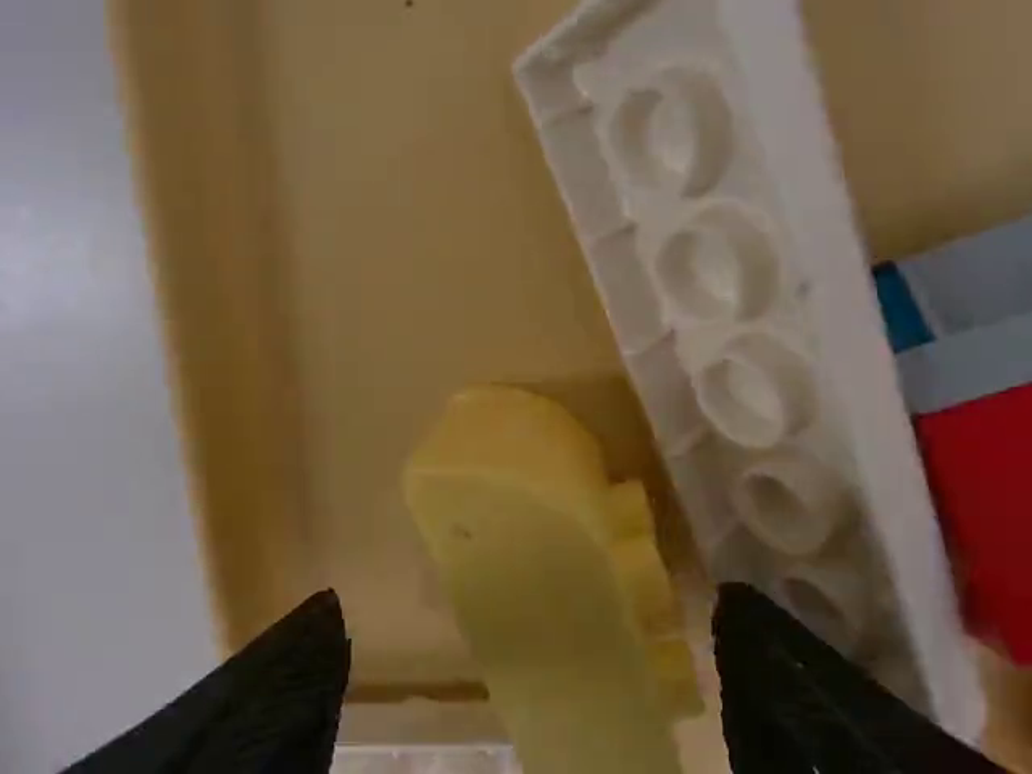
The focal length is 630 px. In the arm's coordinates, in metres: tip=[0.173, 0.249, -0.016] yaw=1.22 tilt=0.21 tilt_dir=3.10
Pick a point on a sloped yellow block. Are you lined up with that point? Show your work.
Sloped yellow block: pixel (528, 563)
Spot straight below the gripper: (533, 621)
Offset right in the picture ≈ 0.000 m
Offset up in the picture ≈ 0.019 m
Picture right, in the arm's axes = (cos(yaw), sin(yaw)) = (cos(1.22), sin(1.22)) = (0.344, 0.939)
Picture up, in the arm's axes = (-sin(yaw), cos(yaw)) = (-0.939, 0.344)
Move = offset right × picture right + offset up × picture up = 0.000 × (0.344, 0.939) + 0.019 × (-0.939, 0.344) = (-0.018, 0.007) m
Target = tip + move = (0.173, 0.249) + (-0.018, 0.007) = (0.155, 0.256) m
Distance to move = √((-0.018)² + 0.007²) = 0.019 m
Lined up (within 0.02 m)? 0.019 < 0.02, so yes
